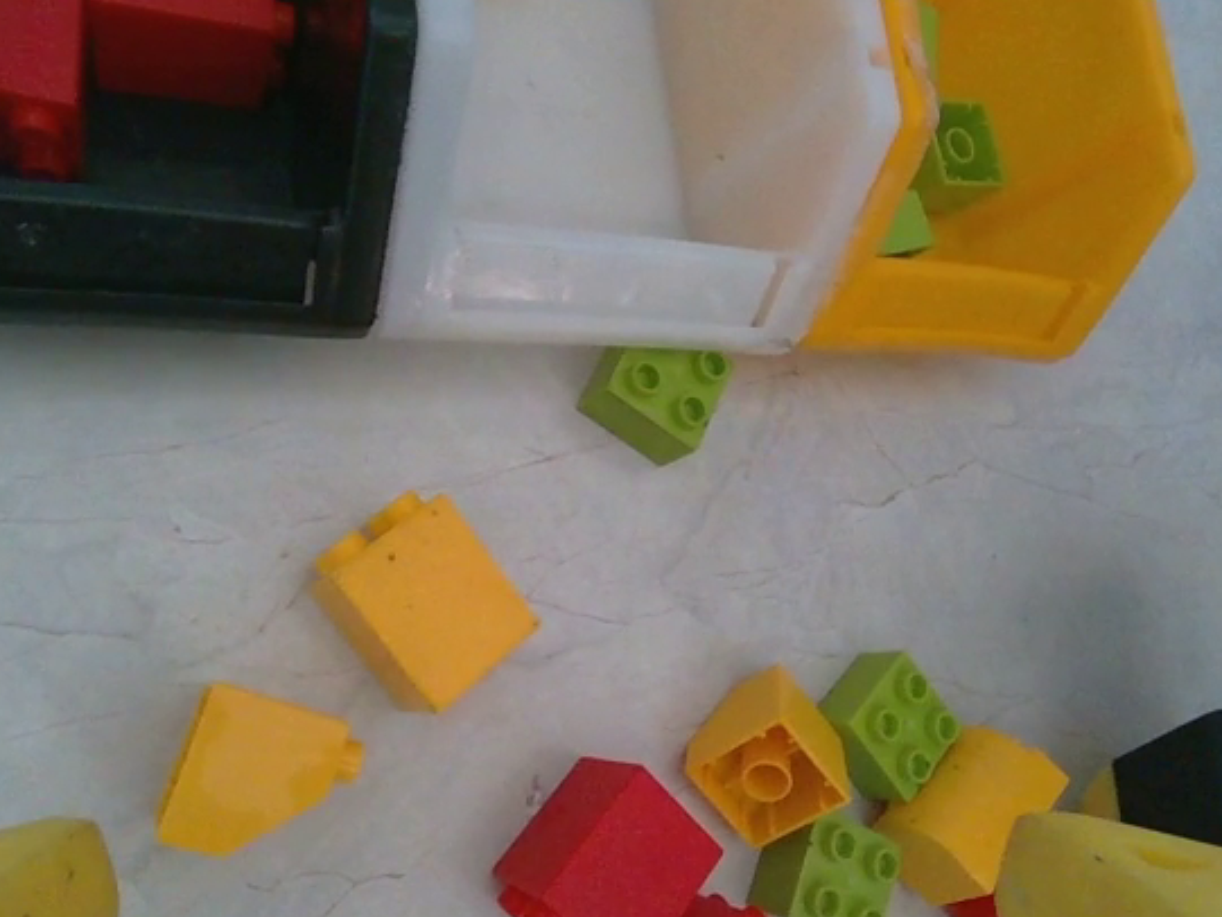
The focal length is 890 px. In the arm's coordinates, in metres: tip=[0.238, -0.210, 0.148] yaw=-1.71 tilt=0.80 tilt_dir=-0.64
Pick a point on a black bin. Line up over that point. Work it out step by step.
Black bin: pixel (111, 267)
Going straight down, the gripper lands at: (338, 803)
Gap right in the picture ≈ -0.051 m
Gap up in the picture ≈ 0.104 m
Picture right, in the arm's axes = (cos(yaw), sin(yaw)) = (cos(-1.71), sin(-1.71)) = (-0.139, -0.990)
Picture up, in the arm's axes = (-sin(yaw), cos(yaw)) = (0.990, -0.139)
Move = gap right × picture right + gap up × picture up = -0.051 × (-0.139, -0.990) + 0.104 × (0.990, -0.139) = (0.110, 0.036) m
Goal = tip + move = (0.238, -0.210) + (0.110, 0.036) = (0.348, -0.174) m
Distance to move = √(0.110² + 0.036²) = 0.116 m
Lined up already (within 0.02 m)? 0.116 ≥ 0.02, so no
